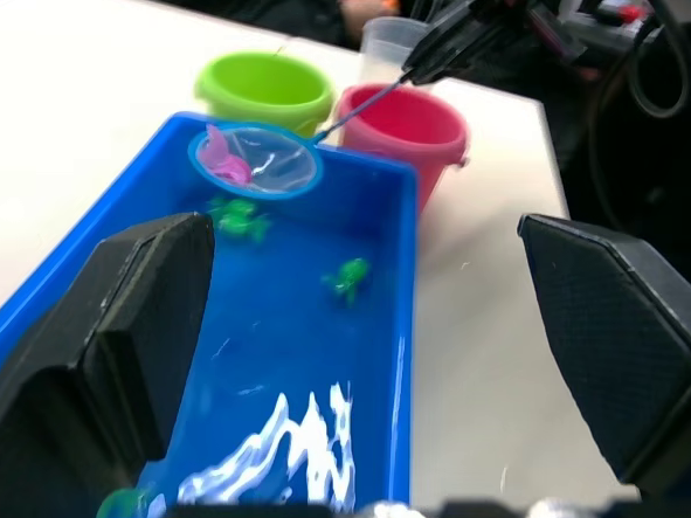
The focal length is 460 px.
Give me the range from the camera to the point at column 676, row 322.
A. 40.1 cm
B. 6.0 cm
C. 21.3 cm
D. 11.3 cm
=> B.
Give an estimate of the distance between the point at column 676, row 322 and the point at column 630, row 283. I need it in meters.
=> 0.008 m
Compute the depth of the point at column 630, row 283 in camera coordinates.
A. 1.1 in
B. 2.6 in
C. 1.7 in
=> B.
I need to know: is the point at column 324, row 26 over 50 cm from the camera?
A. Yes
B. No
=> A.
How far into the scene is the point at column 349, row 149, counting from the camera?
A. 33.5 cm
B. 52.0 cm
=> A.
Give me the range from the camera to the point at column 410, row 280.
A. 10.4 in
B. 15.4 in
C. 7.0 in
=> A.
